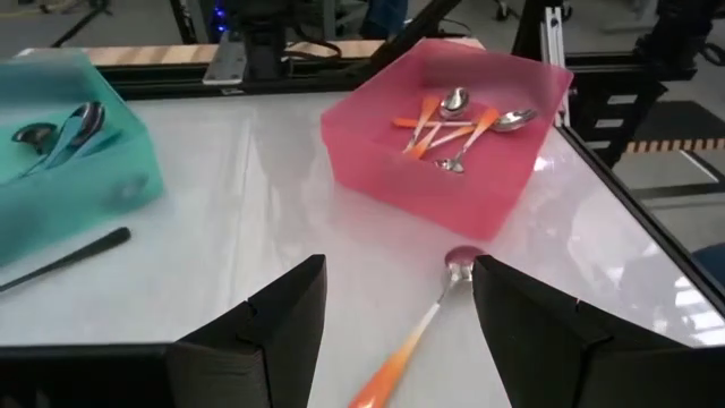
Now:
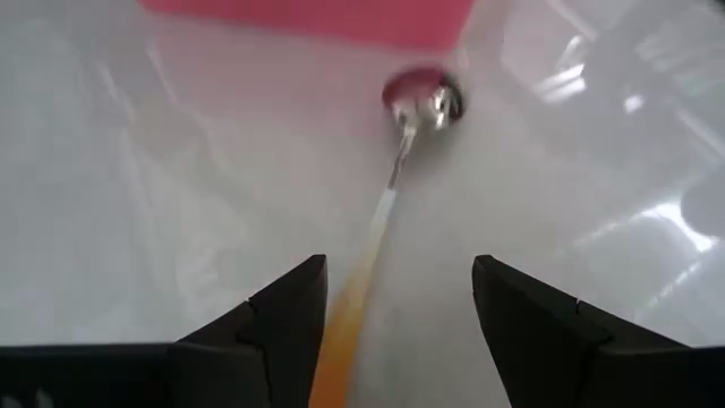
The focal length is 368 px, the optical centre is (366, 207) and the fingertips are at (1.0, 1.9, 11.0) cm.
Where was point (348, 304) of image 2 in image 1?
[390, 366]
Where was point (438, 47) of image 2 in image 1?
[483, 238]
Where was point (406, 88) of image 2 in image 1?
[458, 256]
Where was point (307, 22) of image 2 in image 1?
[415, 209]
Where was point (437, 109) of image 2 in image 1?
[471, 270]
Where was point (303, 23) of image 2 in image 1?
[413, 208]
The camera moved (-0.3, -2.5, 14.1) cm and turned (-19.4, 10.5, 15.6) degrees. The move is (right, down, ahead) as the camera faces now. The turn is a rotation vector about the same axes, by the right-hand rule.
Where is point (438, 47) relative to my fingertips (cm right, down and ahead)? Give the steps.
Match in image 1: (483, 238)
Lens distortion: small
Corrected for the turn = (483, 238) rotated by (19.4, -10.5, -15.6) degrees = (402, 90)
Disparity in y = 90 − 47 = 43 px
Pixels from centre = 90 − 207 = -117 px
Depth = (focal length × move down − pixels from centre × move ahead) / disparity = (368 × (-2.5) − (-117) × 14.1) / 43 = (-920 − (-1649.7)) / 43 = 729.7 / 43 = 17.0 cm
Right of the camera = (x − centre x) × depth / focal length = (438 − 366) × 17.0 / 368 = 3.3 cm
Down from the camera = (y − centre y) × depth / focal length = (47 − 207) × 17.0 / 368 = -7.4 cm
From the fingertips = (right, down, depth) − fingertips = (3.3, -7.4, 17.0) − (1.0, 1.9, 11.0) = (2.3, -9.3, 6.0) cm
Between the fingers? no
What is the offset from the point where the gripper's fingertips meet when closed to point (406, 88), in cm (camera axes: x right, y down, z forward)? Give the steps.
Match in image 1: (458, 256)
Lens distortion: small
Corrected for the turn = (458, 256) rotated by (19.4, -10.5, -15.6) degrees = (383, 114)
Disparity in y = 114 − 88 = 26 px
Pixels from centre = 114 − 207 = -93 px
Depth = (focal length × move down − pixels from centre × move ahead) / disparity = (368 × (-2.5) − (-93) × 14.1) / 26 = (-920 − (-1311.3)) / 26 = 391.3 / 26 = 15.1 cm
Right of the camera = (x − centre x) × depth / focal length = (406 − 366) × 15.1 / 368 = 1.6 cm
Down from the camera = (y − centre y) × depth / focal length = (88 − 207) × 15.1 / 368 = -4.9 cm
From the fingertips = (right, down, depth) − fingertips = (1.6, -4.9, 15.1) − (1.0, 1.9, 11.0) = (0.6, -6.8, 4.1) cm
Between the fingers? no
